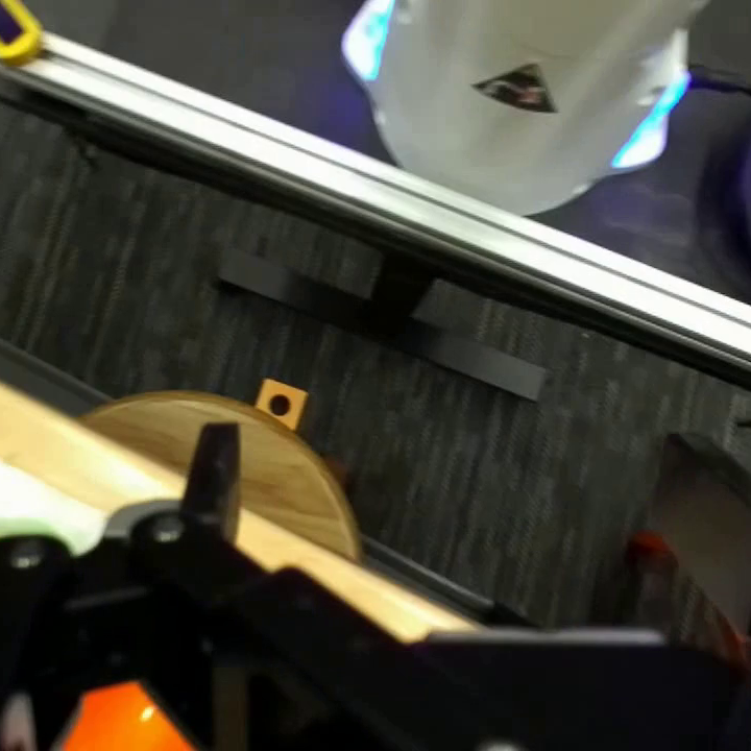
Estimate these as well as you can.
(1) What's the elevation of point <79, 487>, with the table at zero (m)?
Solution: 0.000 m
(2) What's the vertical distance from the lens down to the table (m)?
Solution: 0.372 m
